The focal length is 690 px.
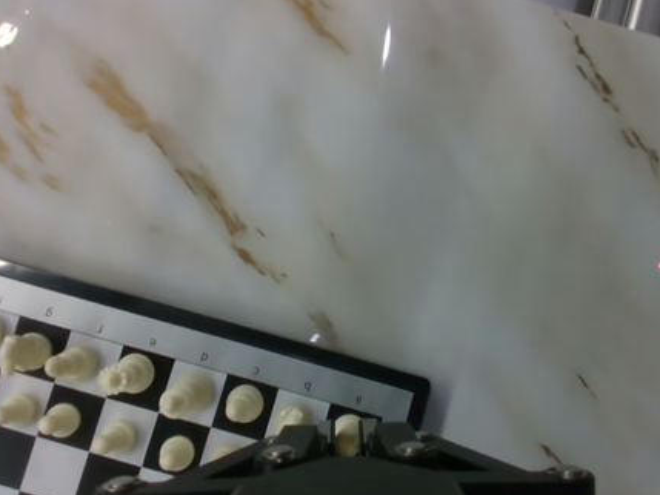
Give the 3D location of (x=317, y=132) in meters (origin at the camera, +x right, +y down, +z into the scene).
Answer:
(-0.006, -0.052, 0.315)

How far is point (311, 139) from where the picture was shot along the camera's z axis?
315 mm

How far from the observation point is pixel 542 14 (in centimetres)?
31.8

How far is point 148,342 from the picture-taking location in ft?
0.96

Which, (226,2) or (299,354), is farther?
(226,2)

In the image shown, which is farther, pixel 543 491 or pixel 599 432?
pixel 599 432

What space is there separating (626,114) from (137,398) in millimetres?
249

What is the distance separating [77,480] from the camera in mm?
289

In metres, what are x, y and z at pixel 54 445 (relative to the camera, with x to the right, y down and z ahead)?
(-0.112, 0.080, 0.290)

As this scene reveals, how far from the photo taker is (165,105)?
1.041ft

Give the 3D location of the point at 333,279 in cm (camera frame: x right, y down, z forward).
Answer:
(0.1, 1.4, 30.9)

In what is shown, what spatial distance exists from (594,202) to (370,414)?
0.14 meters

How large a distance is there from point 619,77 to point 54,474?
299 millimetres

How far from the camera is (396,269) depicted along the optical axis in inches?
12.17

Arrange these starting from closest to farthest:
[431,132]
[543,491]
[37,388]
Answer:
[543,491] → [37,388] → [431,132]

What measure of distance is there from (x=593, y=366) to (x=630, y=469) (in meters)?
0.05

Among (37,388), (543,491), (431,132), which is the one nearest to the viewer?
(543,491)

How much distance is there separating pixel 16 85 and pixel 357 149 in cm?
15.6

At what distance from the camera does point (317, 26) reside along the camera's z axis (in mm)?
319

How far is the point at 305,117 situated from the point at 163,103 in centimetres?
6.4

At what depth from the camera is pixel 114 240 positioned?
1.026ft

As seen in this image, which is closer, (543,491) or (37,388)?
(543,491)

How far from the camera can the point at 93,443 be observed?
0.29 m
